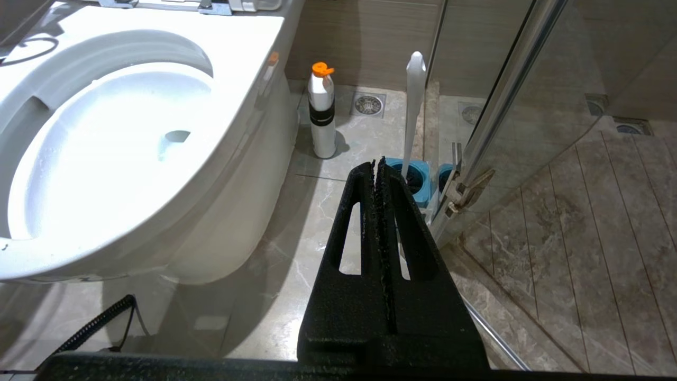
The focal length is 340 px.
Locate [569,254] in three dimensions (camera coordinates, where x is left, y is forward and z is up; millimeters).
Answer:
(-505, 727, -135)

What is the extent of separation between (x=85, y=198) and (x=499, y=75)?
604 mm

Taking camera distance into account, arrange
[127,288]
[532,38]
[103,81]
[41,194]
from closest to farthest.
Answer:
1. [532,38]
2. [41,194]
3. [103,81]
4. [127,288]

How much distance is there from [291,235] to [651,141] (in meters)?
1.007

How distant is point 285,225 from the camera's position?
80.8 cm

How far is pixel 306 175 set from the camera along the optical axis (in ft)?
2.903

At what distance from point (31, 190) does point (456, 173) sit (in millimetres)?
599

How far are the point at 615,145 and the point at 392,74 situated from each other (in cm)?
63.9

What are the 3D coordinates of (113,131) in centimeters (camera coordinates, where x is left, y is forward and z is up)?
(40.4, 61.3, 10.9)

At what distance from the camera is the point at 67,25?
1.855ft

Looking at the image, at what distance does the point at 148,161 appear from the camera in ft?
2.114

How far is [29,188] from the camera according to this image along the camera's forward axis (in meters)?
0.479

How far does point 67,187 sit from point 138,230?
0.256 meters

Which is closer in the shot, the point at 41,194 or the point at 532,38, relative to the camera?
the point at 532,38

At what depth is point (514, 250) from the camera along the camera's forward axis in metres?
0.733

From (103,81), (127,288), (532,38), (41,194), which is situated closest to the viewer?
(532,38)

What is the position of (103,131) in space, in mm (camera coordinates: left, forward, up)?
(412, 600, 107)

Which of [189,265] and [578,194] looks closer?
[189,265]

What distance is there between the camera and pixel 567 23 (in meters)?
0.275

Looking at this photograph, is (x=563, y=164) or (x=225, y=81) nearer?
(x=225, y=81)

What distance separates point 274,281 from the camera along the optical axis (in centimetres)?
73.8

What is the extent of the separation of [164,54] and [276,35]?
0.210 metres

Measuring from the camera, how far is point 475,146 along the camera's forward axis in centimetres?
41.1
